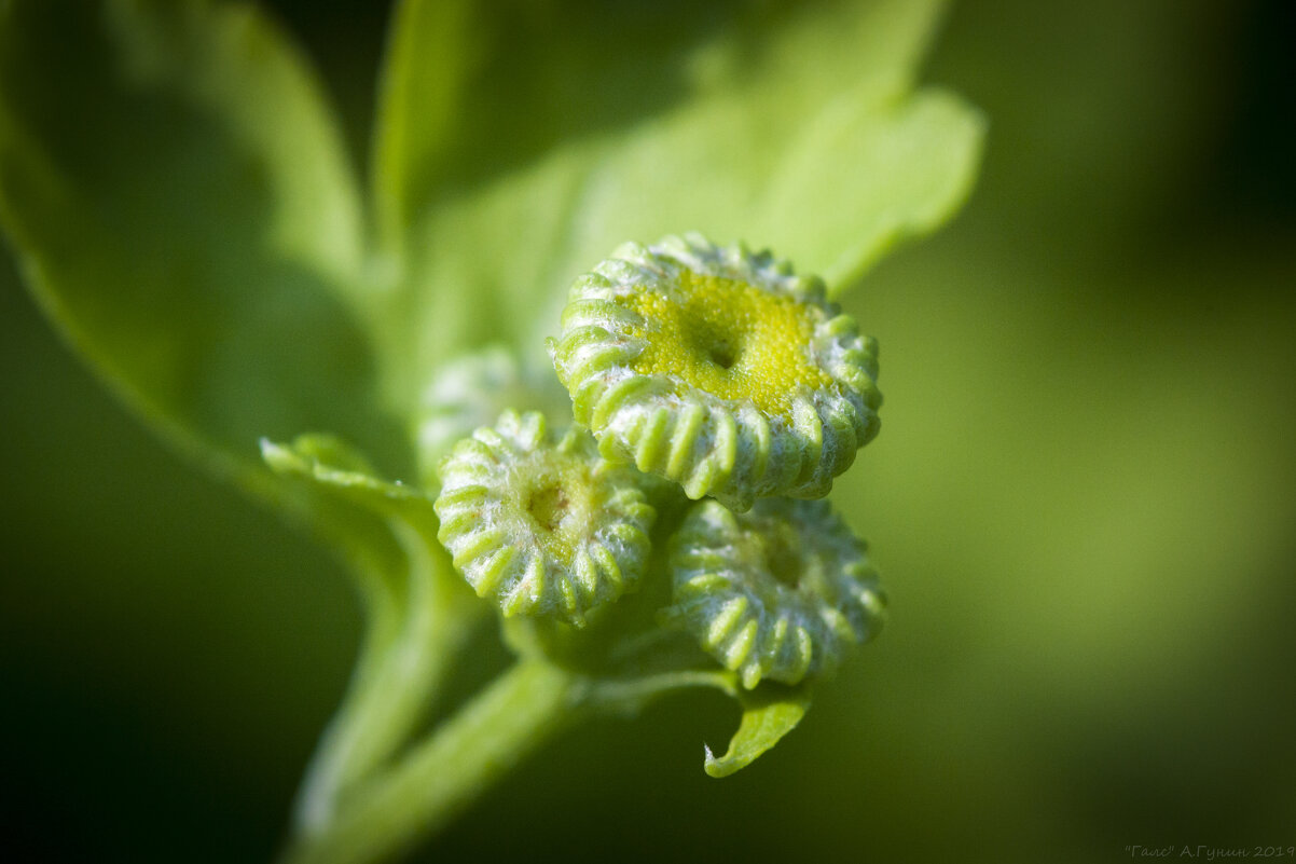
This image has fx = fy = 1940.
Q1. I need the width of the cluster of buds. A rough figure will do.
A1. 0.01 m

Q2. What depth does the camera see the yellow flower center at (729, 341) at? A rough figure will do.
A2. 0.05 m

